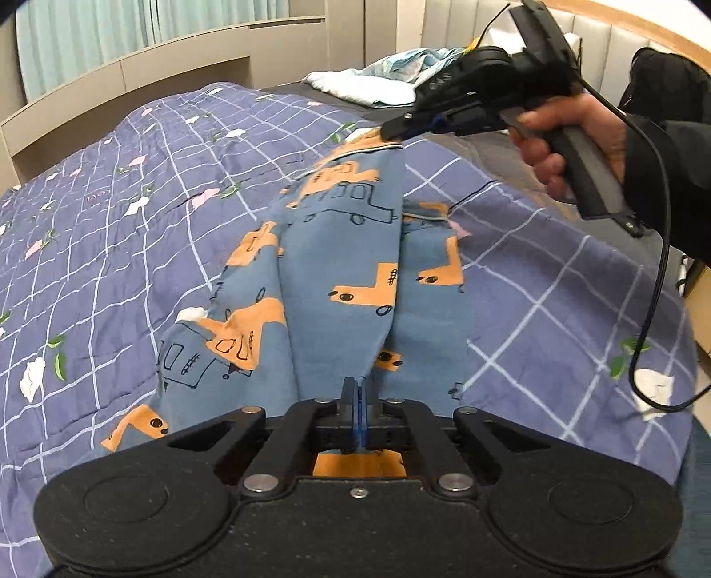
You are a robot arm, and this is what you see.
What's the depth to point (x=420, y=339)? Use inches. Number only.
8.2
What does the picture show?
A black gripper and a hand-held black device are positioned at a blue garment with an orange animal print, lying on a bed with a purple-blue patterned cover.
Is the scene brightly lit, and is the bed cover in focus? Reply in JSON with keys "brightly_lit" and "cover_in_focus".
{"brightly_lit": true, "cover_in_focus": true}
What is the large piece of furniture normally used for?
Sleeping
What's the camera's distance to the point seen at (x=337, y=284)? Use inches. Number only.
8.6
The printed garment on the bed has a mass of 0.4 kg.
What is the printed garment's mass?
0.4 kg
